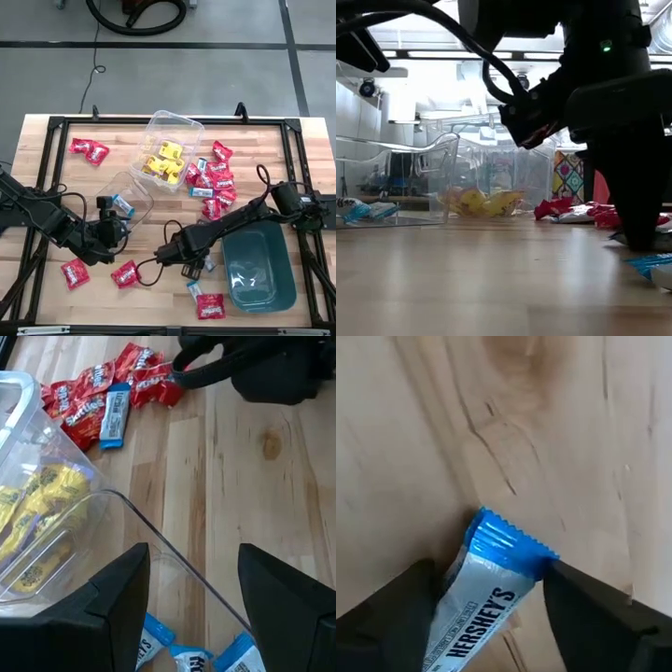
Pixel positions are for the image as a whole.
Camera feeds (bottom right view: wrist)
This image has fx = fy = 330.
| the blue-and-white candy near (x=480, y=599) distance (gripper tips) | 12 mm |
